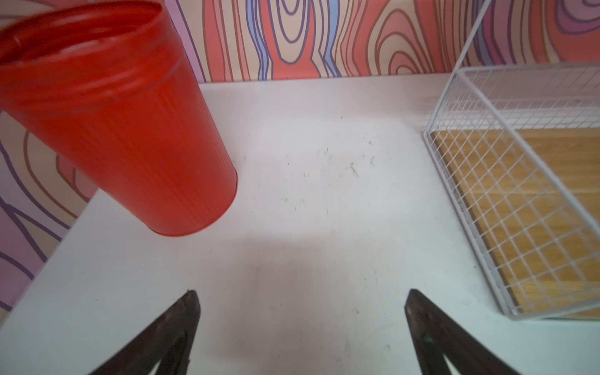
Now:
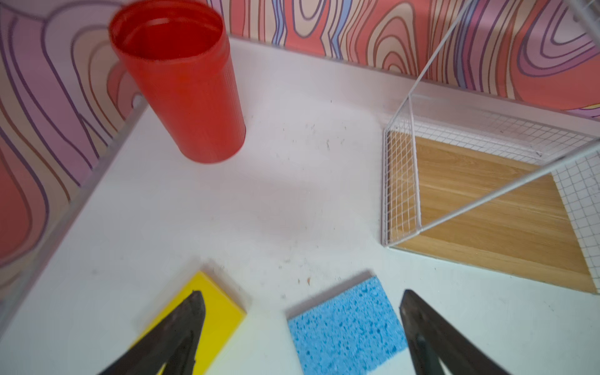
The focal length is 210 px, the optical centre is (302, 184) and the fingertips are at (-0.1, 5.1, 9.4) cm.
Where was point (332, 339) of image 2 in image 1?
out of view
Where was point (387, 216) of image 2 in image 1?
[492, 257]
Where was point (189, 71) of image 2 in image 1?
[106, 64]
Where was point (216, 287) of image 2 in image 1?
out of view
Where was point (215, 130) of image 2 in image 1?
[183, 179]
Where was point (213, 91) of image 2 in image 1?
[163, 110]
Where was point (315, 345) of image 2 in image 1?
out of view
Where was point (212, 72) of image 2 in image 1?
[153, 74]
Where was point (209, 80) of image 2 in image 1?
[152, 88]
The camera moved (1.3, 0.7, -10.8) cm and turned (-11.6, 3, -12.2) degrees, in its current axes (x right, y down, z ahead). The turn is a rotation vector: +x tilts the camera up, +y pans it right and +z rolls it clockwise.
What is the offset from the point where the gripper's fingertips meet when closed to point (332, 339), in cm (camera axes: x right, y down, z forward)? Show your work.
In image 1: out of view, so can't triangulate
Depth by eye ≈ 23.7 cm
Right of the camera ≈ 3.5 cm
Down from the camera ≈ 16.4 cm
Offset = (right, down, depth) - fingertips = (3.5, 16.4, 23.7) - (-0.1, 5.1, 9.4) = (3.6, 11.3, 14.3) cm
Between the fingers? no
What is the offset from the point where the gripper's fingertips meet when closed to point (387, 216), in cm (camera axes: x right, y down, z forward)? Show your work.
In image 1: (492, 257)
Lens distortion: small
Without the rotation = (492, 257) rotated by (11.6, -3, 12.2) degrees = (449, 243)
Disparity in x = 449 - 387 = 62 px
Pixels from centre = 449 - 302 = 147 px
Depth = (focal length · move right - pixels from centre · move ahead) / disparity = (210 · 1.3 - 147 · (-10.8)) / 62 = (273 - (-1587.6)) / 62 = 1860.6 / 62 = 30.0 cm
Right of the camera ≈ 12.2 cm
Down from the camera ≈ 4.3 cm
Offset = (right, down, depth) - fingertips = (12.2, 4.3, 30.0) - (-0.1, 5.1, 9.4) = (12.3, -0.8, 20.6) cm
Between the fingers? no
